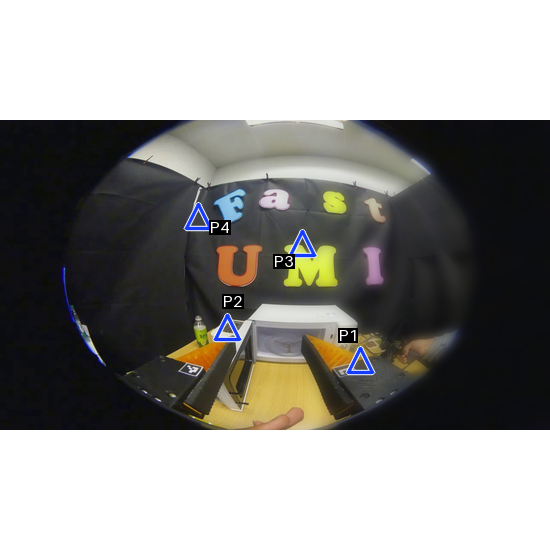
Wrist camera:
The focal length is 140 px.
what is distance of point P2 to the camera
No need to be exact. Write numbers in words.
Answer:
five hundred twenty-eight millimetres
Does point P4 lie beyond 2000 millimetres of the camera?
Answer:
no
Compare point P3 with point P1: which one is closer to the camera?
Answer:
point P1
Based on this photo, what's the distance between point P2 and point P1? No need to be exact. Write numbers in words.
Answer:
five hundred fifty-six millimetres
